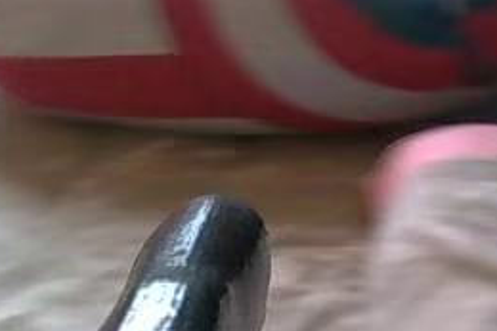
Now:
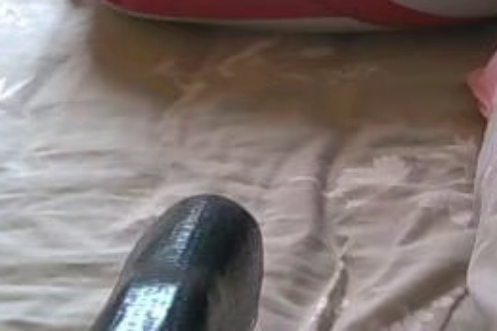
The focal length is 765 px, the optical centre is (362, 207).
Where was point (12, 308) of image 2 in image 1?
out of view
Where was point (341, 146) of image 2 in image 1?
hidden
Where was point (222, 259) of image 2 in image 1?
on the gripper
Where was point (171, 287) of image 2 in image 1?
on the gripper
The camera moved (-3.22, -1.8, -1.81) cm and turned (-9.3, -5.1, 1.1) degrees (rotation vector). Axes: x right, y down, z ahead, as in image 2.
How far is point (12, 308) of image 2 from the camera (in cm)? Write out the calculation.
Same point in image 1: out of view, so can't triangulate
Depth ≈ 54.1 cm
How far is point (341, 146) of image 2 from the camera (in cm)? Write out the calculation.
Same point in image 1: hidden, so can't triangulate
Depth ≈ 65.9 cm
